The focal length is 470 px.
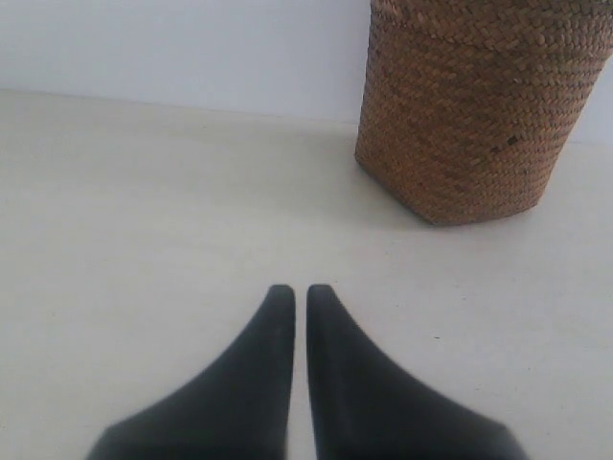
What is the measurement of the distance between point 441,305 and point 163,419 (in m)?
0.358

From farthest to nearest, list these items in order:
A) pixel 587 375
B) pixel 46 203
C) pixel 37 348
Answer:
pixel 46 203 → pixel 587 375 → pixel 37 348

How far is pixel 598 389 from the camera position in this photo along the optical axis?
0.341 m

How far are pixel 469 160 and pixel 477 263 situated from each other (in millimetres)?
97

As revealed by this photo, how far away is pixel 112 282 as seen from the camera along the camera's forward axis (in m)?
0.369

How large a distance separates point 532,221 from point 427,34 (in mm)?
246

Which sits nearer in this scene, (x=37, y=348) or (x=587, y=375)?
(x=37, y=348)

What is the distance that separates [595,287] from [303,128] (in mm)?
386

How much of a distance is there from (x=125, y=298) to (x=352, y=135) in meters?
0.391

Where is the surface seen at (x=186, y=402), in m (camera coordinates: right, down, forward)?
(-0.017, 0.028, 0.070)

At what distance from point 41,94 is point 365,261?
0.499 metres

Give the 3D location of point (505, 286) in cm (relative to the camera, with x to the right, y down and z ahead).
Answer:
(17.9, 6.9, 42.3)

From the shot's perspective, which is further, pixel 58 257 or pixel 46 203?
pixel 46 203

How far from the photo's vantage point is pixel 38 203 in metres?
0.440

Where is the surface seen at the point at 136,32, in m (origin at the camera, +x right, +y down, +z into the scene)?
(-0.212, -0.222, 0.598)

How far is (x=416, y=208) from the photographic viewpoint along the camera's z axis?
19.29 inches

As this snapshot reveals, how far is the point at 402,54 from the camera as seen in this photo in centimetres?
43.2

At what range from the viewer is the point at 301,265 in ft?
1.353

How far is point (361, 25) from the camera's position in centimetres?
60.3

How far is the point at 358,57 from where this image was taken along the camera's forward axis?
2.054ft

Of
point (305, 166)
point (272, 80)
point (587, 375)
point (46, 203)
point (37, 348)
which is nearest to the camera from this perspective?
point (37, 348)

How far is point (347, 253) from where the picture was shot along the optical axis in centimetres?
43.4
